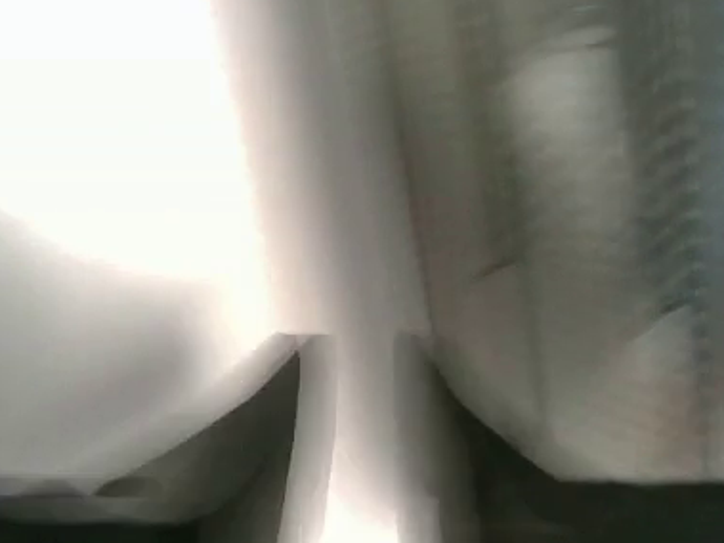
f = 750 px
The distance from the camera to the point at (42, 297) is 7.3 inches.
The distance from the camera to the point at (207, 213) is 7.9 inches.
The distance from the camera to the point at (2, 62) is 6.8 inches.
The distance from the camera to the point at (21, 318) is 7.2 inches.
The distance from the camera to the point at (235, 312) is 8.2 inches.
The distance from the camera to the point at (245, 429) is 3.8 inches.
